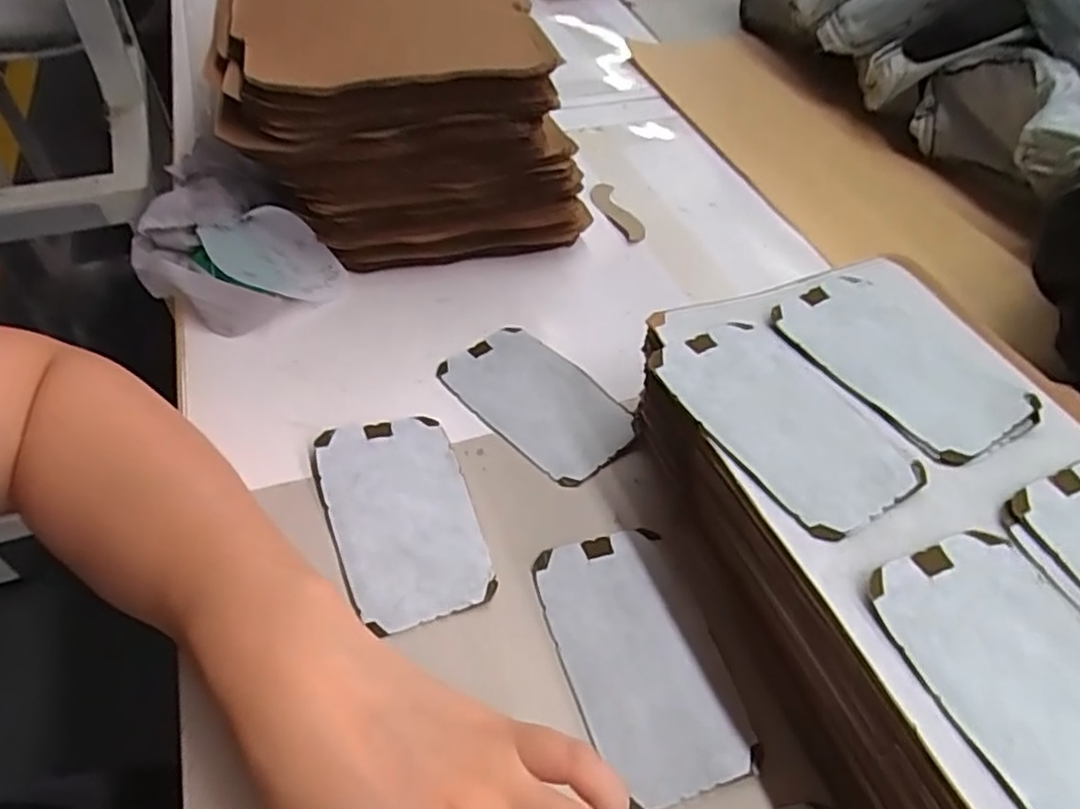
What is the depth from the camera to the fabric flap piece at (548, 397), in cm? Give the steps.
Edge pixels: (469, 347), (610, 463)
Physical size across the line of sight: about 11.0 cm
Size in the image = sqrt((610 - 469)^2 + (463 - 347)^2) = 183 px
Focal length: about 670 px
Depth = focal length * physical size / size in the image = 670 * 11.0 / 183 = 40.3 cm
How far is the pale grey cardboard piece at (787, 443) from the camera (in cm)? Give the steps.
Edge pixels: (697, 335), (880, 515)
Physical size across the line of sight: about 12.0 cm
Size in the image = sqrt((880 - 697)^2 + (515 - 335)^2) = 257 px
Depth = focal length * physical size / size in the image = 670 * 12.0 / 257 = 31.3 cm
